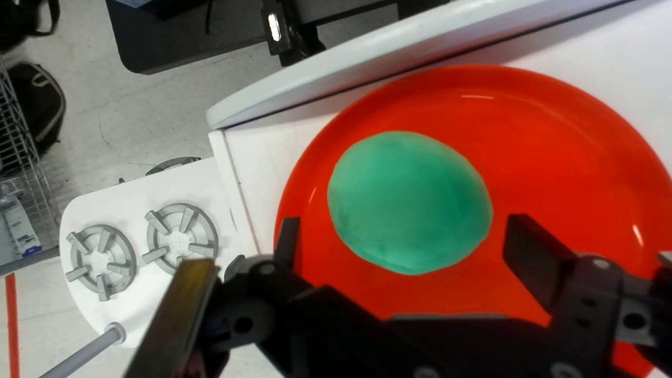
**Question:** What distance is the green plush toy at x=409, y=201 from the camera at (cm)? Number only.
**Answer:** 14.5

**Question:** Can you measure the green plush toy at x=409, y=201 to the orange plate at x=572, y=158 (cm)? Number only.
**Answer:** 8.9

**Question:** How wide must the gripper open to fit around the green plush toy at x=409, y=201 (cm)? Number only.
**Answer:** 6.8

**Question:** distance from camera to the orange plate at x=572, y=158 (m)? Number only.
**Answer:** 0.177

